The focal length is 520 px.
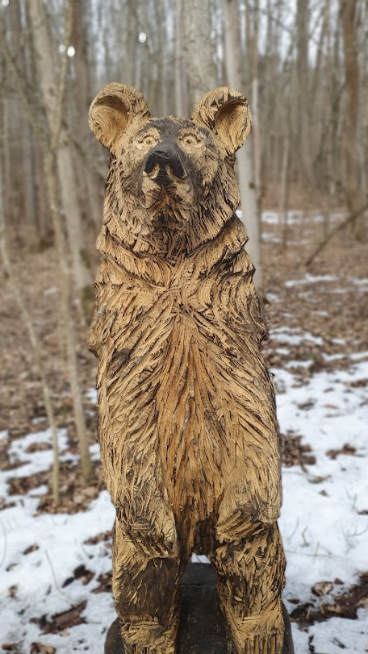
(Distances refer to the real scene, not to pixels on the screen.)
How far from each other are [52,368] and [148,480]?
16.7 feet

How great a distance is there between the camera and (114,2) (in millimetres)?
19149

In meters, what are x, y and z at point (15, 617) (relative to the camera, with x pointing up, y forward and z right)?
(-1.59, 2.82, -0.92)

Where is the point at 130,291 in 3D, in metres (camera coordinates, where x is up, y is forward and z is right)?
(0.12, 1.72, -0.18)

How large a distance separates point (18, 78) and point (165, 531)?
3056mm

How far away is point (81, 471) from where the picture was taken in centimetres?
426

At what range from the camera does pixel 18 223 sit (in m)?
17.1

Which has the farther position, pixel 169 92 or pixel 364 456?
pixel 169 92

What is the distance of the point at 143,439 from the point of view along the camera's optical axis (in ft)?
5.53

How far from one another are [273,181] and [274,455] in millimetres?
24828

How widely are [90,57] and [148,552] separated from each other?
22.3 m

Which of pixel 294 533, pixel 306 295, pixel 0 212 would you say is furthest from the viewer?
pixel 306 295

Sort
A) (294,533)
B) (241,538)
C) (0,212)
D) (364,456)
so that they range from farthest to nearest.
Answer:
(0,212)
(364,456)
(294,533)
(241,538)

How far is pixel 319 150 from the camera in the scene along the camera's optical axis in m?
11.5

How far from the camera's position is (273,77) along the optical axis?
21726 mm

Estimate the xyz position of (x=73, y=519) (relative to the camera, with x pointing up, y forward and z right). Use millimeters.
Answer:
(-1360, 3632, -783)

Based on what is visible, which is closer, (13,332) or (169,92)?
(13,332)

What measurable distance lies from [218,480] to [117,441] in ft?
1.20

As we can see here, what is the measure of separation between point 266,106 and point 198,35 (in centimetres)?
1615

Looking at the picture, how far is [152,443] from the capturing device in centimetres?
169

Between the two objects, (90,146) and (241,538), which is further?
(90,146)

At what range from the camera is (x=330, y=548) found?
313 centimetres
